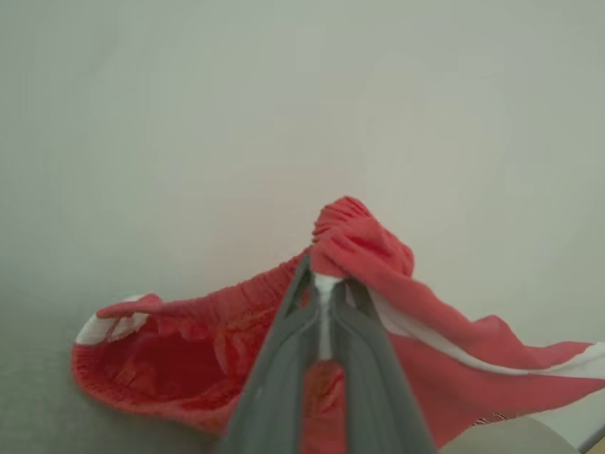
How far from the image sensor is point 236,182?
0.325m

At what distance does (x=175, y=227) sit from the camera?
32.3cm

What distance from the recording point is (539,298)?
543 mm

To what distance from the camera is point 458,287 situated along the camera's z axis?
1.540 ft

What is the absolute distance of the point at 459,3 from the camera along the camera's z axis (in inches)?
12.61

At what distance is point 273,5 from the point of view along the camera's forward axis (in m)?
0.283

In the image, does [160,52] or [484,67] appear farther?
[484,67]

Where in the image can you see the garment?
[457, 382]

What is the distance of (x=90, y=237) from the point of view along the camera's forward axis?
30.4 cm

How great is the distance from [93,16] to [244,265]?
0.229 metres

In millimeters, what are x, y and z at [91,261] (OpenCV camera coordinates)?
(-185, 31, 312)

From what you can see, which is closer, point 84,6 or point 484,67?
point 84,6

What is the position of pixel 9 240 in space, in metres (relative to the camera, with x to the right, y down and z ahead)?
(-0.236, 0.011, 0.286)

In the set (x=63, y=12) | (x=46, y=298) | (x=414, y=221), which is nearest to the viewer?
(x=63, y=12)

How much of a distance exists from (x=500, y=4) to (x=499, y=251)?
0.294m

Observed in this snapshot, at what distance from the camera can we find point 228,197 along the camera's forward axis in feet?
1.077

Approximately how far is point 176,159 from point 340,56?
167 millimetres

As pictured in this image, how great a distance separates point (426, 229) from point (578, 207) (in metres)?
0.263
